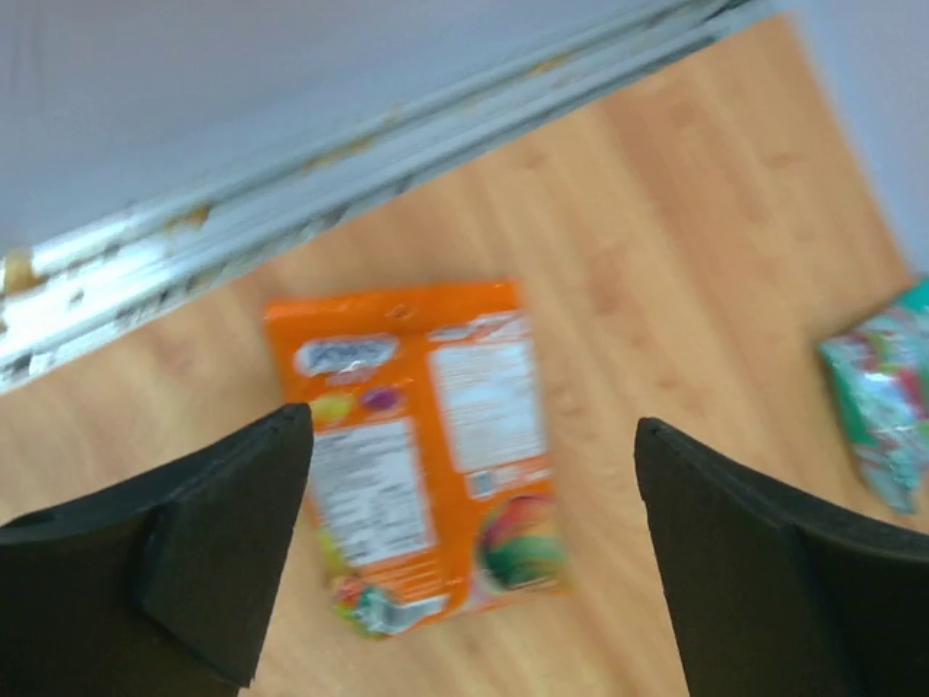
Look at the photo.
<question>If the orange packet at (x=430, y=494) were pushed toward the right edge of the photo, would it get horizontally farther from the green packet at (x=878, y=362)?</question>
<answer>No.</answer>
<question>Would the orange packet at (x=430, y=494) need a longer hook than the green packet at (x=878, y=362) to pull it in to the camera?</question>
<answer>No.</answer>
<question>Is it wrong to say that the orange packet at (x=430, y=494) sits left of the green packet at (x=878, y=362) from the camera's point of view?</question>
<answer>No.</answer>
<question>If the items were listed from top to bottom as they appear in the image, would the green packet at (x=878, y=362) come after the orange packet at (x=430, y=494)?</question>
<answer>No.</answer>
